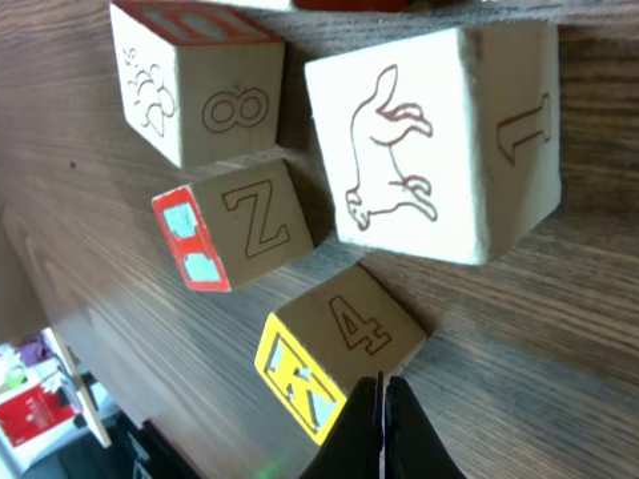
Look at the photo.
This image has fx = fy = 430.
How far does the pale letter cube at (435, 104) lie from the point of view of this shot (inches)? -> 2 inches from the camera.
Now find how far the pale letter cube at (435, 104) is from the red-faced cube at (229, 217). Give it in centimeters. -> 8 centimeters or so.
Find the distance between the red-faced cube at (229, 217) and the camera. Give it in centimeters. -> About 11 centimeters from the camera.
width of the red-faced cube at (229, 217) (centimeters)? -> That'd be about 4 centimeters.
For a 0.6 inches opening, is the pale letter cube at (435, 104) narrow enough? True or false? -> False
